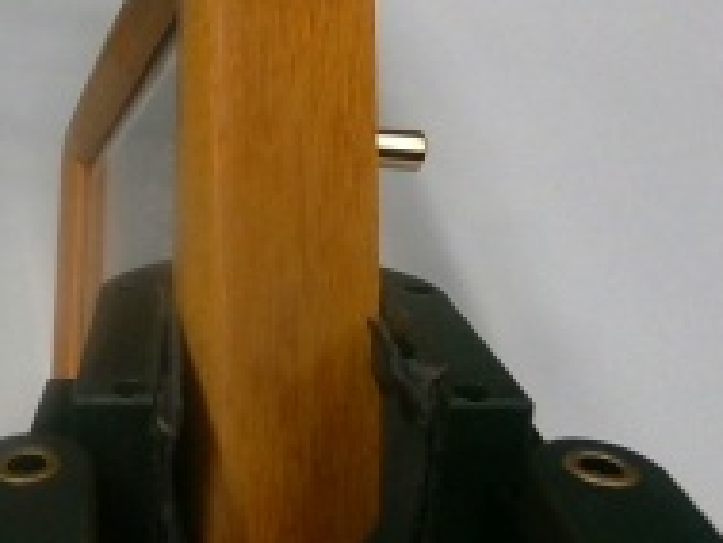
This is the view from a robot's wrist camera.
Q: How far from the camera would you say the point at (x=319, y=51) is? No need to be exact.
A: 9 cm
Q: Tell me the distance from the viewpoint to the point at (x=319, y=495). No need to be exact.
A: 8 cm
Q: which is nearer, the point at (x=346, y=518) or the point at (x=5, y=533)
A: the point at (x=5, y=533)
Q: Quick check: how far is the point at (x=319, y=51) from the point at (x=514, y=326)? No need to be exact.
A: 22 cm
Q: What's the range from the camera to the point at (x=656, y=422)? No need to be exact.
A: 29 cm
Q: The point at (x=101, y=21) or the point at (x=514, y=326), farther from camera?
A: the point at (x=101, y=21)
